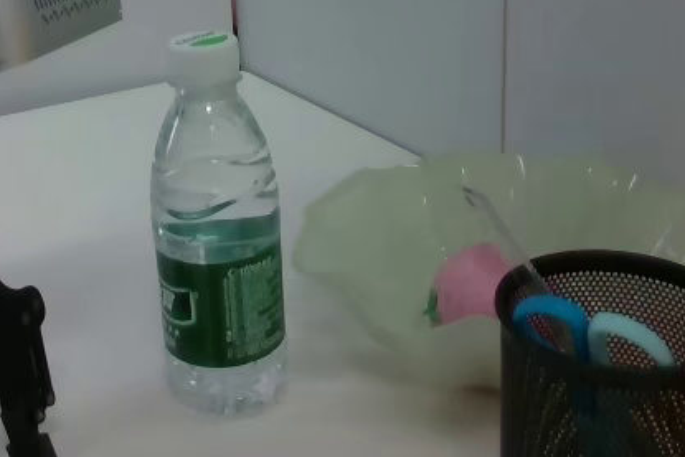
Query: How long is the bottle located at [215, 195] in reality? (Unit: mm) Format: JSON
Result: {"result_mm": 180}
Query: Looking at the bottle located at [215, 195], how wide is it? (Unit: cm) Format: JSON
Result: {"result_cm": 5.6}
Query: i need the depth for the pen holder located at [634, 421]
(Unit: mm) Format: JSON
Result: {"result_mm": 323}
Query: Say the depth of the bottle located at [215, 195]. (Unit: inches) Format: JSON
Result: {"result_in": 17.3}
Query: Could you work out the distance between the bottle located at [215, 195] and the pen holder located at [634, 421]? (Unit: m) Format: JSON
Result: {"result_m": 0.190}
